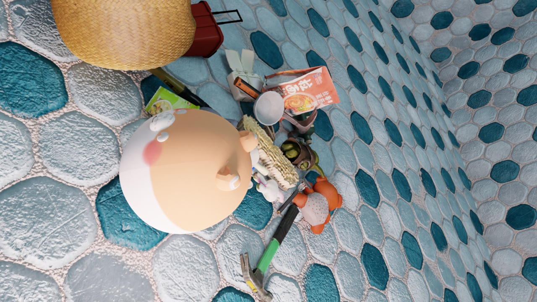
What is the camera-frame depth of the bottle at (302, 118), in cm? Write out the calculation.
Edge pixels: (302, 113), (309, 144)
Physical size across the view ≈ 11.5 cm
Size in the image = √((309 − 302)² + (144 − 113)²) = 32 px
Focal length ≈ 380 px
Depth = focal length × physical size ÷ size in the image = 380 × 11.5 ÷ 32 = 136.6 cm
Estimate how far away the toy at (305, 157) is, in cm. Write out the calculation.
Edge pixels: (287, 139), (324, 177)
Physical size across the view ≈ 17.7 cm
Size in the image = √((324 − 287)² + (177 − 139)²) = 53 px
Depth = focal length × physical size ÷ size in the image = 380 × 17.7 ÷ 53 = 126.9 cm
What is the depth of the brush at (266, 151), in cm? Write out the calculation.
Edge pixels: (240, 119), (294, 186)
Physical size across the view ≈ 26.3 cm
Size in the image = √((294 − 240)² + (186 − 119)²) = 86 px
Depth = focal length × physical size ÷ size in the image = 380 × 26.3 ÷ 86 = 116.2 cm
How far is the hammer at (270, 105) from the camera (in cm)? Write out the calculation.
Edge pixels: (233, 83), (315, 117)
Physical size across the view ≈ 28.8 cm
Size in the image = √((315 − 233)² + (117 − 83)²) = 89 px
Depth = focal length × physical size ÷ size in the image = 380 × 28.8 ÷ 89 = 123.0 cm
